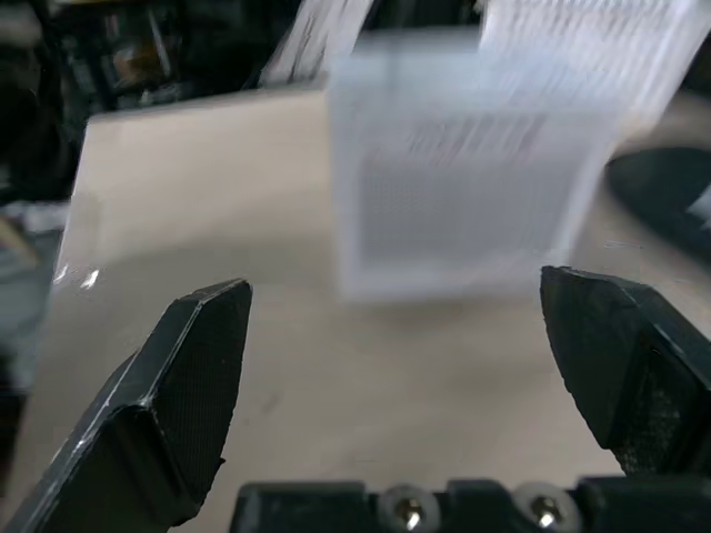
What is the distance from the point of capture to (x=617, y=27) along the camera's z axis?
1.541 ft

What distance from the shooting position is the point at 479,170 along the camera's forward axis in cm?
25.1

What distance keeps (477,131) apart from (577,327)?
0.18 meters

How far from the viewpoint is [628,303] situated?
0.07 m

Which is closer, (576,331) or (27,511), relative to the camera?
(27,511)

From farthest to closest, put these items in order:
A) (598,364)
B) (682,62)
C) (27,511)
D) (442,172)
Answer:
1. (682,62)
2. (442,172)
3. (598,364)
4. (27,511)

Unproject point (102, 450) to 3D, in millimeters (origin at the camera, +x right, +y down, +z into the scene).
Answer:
(-32, 24, 55)

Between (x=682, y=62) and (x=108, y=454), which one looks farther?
(x=682, y=62)

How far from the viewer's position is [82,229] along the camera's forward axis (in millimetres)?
392

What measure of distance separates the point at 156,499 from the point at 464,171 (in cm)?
22.8

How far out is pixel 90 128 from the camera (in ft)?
1.82

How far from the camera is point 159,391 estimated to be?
2.37 inches

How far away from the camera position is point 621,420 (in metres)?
0.07

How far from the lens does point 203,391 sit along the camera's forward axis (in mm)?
74

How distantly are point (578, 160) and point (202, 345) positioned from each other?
0.795 feet

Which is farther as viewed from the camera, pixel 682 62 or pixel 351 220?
pixel 682 62

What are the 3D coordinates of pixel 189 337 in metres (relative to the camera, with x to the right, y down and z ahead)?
(-0.026, 0.012, 0.069)

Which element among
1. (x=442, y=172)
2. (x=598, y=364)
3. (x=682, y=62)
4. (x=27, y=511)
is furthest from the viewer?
(x=682, y=62)

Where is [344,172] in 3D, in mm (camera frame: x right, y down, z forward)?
(-3, -53, 254)

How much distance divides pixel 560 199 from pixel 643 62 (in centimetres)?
33.7

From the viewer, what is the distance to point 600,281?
0.255 ft

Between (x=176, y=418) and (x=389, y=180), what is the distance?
21.0 centimetres

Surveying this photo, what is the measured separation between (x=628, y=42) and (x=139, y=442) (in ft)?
1.94
